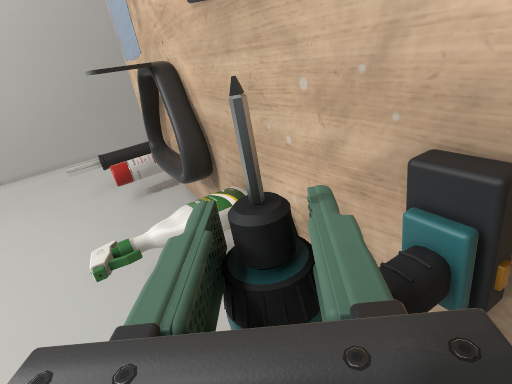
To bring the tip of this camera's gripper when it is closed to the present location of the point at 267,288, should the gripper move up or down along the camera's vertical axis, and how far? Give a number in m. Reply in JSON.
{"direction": "down", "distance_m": 0.024}

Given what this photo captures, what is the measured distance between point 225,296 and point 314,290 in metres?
0.038

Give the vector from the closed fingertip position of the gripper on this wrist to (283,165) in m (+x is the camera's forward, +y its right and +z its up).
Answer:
(0.270, 0.032, 0.048)

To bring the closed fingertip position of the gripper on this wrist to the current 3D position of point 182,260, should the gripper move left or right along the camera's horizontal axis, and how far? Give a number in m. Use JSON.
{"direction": "left", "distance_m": 0.029}

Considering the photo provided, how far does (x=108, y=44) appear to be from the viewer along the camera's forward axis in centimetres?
137.0

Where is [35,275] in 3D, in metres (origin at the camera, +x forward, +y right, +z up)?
(0.665, -0.464, -0.176)

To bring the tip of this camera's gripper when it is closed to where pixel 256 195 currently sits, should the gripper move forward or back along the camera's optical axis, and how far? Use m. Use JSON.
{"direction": "back", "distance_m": 0.030}

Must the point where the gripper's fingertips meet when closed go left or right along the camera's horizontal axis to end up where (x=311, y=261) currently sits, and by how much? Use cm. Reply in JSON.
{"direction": "right", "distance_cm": 1.9}

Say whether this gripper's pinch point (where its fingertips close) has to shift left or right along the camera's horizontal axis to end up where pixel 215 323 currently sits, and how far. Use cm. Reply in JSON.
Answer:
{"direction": "left", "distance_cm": 1.9}

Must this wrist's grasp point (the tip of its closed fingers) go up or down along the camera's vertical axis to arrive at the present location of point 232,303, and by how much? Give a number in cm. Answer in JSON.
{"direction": "down", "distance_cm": 3.3}

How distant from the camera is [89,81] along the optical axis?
1.373 meters

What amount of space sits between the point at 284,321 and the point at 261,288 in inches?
0.66

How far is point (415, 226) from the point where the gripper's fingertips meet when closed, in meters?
0.123

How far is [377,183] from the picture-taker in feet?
0.956

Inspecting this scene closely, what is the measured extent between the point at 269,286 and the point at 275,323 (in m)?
0.016

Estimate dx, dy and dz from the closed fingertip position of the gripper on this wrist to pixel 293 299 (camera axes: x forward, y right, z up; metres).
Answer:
(-0.030, 0.010, -0.029)

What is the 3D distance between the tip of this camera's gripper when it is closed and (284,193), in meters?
0.297

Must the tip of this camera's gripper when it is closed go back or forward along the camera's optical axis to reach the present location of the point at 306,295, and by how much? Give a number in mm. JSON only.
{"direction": "back", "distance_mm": 27}

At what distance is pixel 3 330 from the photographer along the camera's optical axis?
53.0 centimetres

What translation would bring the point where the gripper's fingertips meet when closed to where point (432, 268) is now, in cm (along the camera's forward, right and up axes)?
(4.6, 10.7, -3.5)
